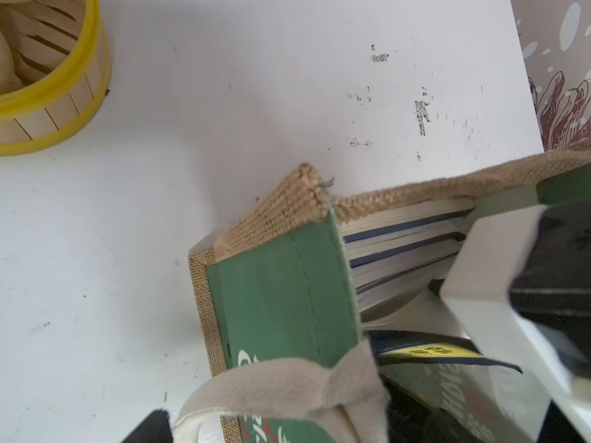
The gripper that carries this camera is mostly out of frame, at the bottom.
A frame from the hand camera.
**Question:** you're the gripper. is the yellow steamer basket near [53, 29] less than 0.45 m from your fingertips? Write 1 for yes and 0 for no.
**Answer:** 1

